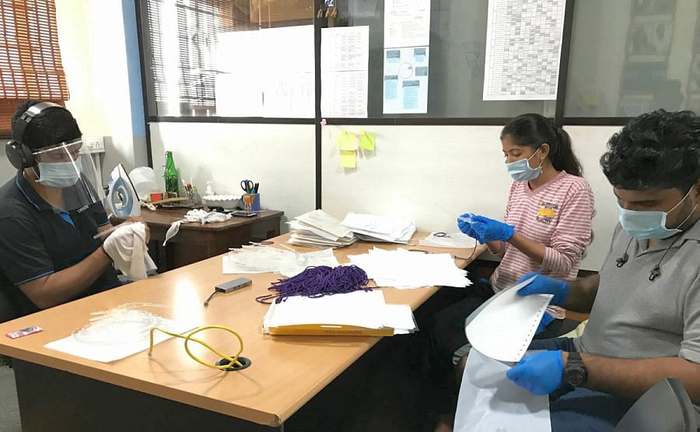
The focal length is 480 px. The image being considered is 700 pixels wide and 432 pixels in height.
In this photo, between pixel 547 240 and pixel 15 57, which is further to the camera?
pixel 15 57

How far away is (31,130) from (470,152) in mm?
1779

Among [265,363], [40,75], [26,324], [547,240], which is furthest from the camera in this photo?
[40,75]

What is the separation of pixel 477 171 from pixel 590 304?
3.25 ft

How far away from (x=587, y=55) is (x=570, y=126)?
0.31 meters

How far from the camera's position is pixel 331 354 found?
3.55ft

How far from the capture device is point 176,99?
3109mm

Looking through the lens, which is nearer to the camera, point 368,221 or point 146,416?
point 146,416

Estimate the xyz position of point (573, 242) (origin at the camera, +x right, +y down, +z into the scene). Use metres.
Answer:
(0.81, 0.10, 1.72)

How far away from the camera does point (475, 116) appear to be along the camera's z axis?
2291 mm

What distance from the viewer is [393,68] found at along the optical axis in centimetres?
239

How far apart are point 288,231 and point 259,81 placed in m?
0.89

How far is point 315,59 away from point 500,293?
1.70 meters

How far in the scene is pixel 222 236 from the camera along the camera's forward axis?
2.38m

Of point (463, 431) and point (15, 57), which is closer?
point (463, 431)

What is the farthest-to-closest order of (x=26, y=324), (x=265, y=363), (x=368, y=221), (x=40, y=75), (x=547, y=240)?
(x=40, y=75), (x=368, y=221), (x=547, y=240), (x=26, y=324), (x=265, y=363)

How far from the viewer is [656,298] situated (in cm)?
109

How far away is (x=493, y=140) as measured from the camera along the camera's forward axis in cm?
225

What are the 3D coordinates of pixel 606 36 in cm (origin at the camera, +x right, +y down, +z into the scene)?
(110, -77, 203)

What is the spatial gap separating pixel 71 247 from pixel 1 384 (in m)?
1.09

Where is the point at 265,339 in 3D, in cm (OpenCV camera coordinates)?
(-21, 30, 116)

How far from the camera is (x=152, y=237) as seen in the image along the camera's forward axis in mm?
2568

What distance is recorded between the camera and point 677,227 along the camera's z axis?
1105 mm
